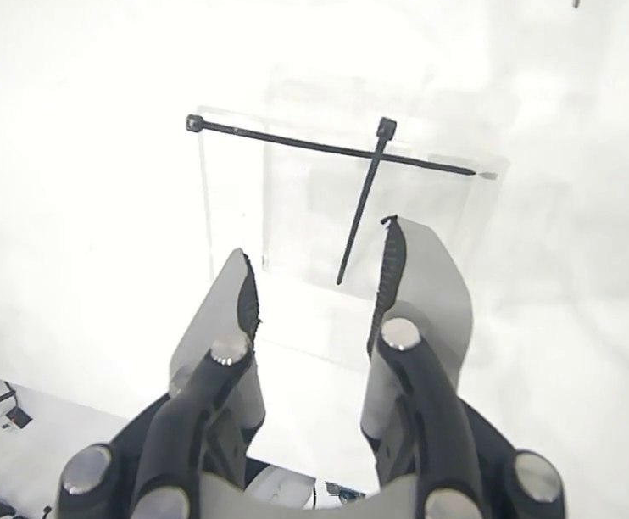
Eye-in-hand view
### Point 49,410: more than 100 centimetres from the lens or not?
Yep.

### Looking at this photo, what's the depth of point 560,75, in centimeters?
11.9

### How far away from the viewer does point 63,370 sit, in centimeters?
33.8

### From the camera, how far is point 601,224, in centimeters?
13.6

### Who is nearer to the camera, point 336,307 or point 266,75?
point 266,75

